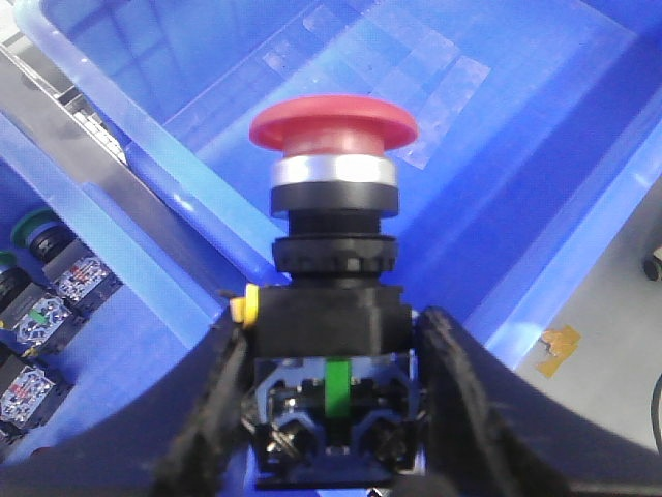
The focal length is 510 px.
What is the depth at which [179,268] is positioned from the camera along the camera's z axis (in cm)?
24.3

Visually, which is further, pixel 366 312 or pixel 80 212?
pixel 80 212

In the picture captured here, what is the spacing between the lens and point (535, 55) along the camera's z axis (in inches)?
18.63

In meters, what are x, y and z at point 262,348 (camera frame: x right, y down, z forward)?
(-0.014, 0.025, 0.105)

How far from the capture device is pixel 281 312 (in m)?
0.107

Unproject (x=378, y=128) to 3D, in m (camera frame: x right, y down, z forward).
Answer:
(0.010, -0.022, 0.115)

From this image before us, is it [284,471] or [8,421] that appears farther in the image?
[8,421]

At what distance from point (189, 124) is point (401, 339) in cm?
32.1

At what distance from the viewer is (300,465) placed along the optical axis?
10.3cm

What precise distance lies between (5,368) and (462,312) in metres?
0.320

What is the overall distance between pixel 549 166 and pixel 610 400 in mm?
970

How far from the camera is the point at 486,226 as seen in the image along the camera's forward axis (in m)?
0.413

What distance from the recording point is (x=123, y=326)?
377 millimetres

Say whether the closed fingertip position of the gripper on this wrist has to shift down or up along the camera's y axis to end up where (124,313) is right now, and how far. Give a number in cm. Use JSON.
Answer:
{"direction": "down", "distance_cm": 3.1}

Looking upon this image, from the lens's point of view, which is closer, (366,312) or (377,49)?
(366,312)

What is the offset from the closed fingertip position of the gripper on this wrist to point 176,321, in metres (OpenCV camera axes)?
(-0.069, 0.009, 0.112)

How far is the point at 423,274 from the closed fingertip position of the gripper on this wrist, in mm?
293

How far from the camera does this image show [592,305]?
4.142 ft

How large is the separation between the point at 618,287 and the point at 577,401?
1.011ft

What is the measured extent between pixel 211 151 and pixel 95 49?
0.480 feet

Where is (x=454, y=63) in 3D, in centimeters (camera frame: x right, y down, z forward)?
(11.2, -15.0, 47.0)

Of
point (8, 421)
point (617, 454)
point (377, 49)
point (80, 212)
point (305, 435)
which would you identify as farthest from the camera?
point (377, 49)

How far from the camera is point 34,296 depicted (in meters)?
0.354

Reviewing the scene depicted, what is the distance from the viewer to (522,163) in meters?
0.434

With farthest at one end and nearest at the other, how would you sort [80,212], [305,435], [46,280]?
1. [46,280]
2. [80,212]
3. [305,435]

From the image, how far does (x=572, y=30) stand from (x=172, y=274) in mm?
441

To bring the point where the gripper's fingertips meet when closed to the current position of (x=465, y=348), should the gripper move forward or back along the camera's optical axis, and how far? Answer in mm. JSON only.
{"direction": "back", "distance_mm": 24}
